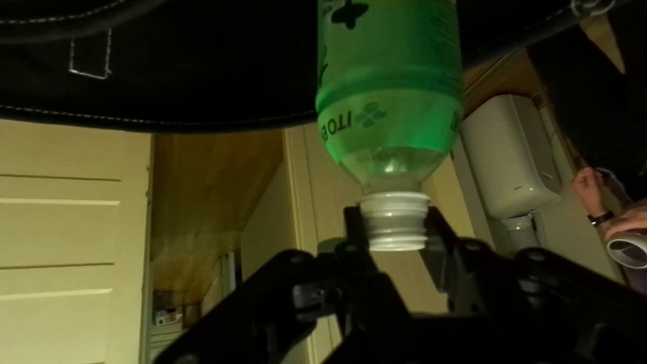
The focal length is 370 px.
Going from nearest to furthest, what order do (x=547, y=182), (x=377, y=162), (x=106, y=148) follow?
(x=377, y=162)
(x=106, y=148)
(x=547, y=182)

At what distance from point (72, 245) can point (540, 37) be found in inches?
67.38

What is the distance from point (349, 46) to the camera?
0.149 meters

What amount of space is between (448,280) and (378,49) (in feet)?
0.299

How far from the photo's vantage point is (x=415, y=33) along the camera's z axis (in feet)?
0.476

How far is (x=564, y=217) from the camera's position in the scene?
1.938 metres

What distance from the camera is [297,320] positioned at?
0.120 metres

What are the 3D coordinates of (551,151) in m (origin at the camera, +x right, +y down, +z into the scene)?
(1.223, -0.181, 2.010)

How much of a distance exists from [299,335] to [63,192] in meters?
1.761

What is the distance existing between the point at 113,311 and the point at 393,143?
1605mm

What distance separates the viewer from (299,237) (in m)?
1.611

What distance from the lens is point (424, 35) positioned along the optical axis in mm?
146

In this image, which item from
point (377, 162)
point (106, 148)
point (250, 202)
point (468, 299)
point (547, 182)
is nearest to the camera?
point (468, 299)

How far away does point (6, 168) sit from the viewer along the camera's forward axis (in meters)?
1.483

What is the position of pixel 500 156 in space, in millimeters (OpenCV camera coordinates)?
(948, -152, 2018)

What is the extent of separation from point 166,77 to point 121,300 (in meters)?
1.445

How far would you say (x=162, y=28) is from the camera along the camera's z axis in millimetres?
241

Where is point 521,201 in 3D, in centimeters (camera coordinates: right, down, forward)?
(103.1, 9.1, 195.7)

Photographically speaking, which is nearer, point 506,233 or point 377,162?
point 377,162

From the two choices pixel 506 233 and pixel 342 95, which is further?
pixel 506 233

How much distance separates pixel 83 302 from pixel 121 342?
8.35 inches

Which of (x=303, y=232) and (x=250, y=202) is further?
(x=250, y=202)

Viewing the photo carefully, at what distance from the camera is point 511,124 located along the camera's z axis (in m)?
1.996
